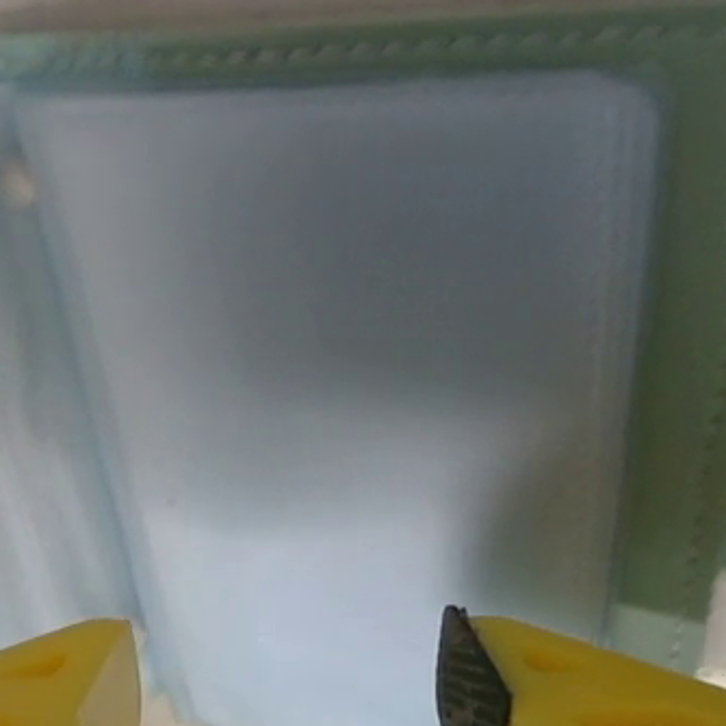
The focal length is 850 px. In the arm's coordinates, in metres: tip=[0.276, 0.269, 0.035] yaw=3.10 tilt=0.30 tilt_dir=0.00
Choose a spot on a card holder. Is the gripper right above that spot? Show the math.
Card holder: pixel (332, 382)
Going straight down, the gripper lands at: (328, 566)
Offset right in the picture ~ 0.000 m
Offset up in the picture ~ 0.027 m
Picture right, in the arm's axes = (cos(yaw), sin(yaw)) = (cos(3.10), sin(3.10)) = (-0.999, 0.042)
Picture up, in the arm's axes = (-sin(yaw), cos(yaw)) = (-0.042, -0.999)
Move = offset right * picture right + offset up * picture up = 0.000 * (-0.999, 0.042) + 0.027 * (-0.042, -0.999) = (-0.001, -0.027) m
Goal = tip + move = (0.276, 0.269) + (-0.001, -0.027) = (0.275, 0.242) m
Length of the move = sqrt((-0.001)**2 + (-0.027)**2) = 0.027 m
Lined up (within 0.02 m)? 0.027 >= 0.02, so no
